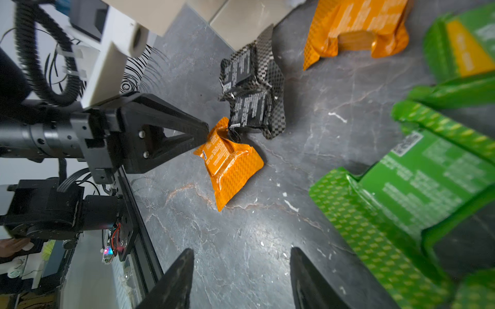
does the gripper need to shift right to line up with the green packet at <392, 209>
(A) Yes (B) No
A
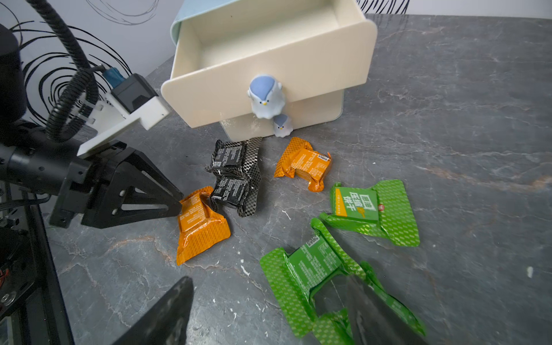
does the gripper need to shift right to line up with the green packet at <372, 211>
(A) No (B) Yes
B
